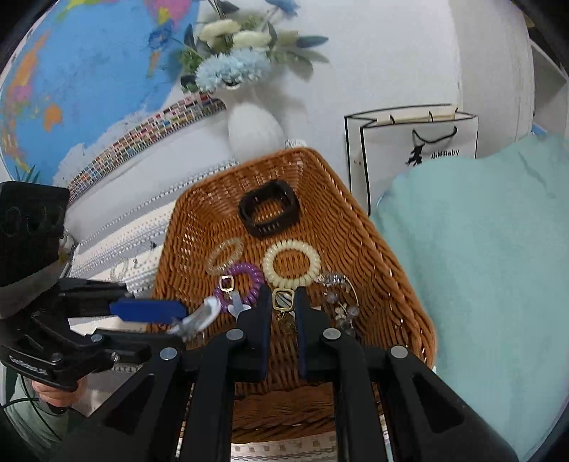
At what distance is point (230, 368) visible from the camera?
65 millimetres

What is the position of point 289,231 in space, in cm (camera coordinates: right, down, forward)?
(0.6, -0.5, 23.9)

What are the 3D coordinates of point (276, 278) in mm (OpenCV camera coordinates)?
(-6, 37, 189)

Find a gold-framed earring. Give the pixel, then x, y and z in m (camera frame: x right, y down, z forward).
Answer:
[283,300], at (0.000, 0.054, 0.177)

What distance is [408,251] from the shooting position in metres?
0.184

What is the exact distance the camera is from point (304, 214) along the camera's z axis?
10.10 inches

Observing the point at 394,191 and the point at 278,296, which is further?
the point at 394,191

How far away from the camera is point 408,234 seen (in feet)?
0.621

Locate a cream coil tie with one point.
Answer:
(292, 263)

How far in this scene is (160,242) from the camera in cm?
34.1

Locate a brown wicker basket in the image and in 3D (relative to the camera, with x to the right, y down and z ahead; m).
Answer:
(355, 227), at (0.055, -0.007, 0.161)

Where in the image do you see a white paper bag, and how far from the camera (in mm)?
(416, 149), 368 mm

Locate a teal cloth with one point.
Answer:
(490, 267)

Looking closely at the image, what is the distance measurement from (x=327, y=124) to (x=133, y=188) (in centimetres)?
49.2

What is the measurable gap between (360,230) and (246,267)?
0.110 meters

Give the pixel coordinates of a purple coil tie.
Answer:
(242, 280)

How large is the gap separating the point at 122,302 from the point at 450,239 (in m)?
0.284

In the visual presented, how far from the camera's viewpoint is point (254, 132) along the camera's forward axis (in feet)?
1.039

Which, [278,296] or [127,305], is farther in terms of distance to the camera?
[278,296]

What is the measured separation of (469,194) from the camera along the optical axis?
18.4 cm

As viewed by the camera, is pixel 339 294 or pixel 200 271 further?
pixel 200 271

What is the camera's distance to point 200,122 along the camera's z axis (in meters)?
0.387

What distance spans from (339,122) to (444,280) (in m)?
0.397
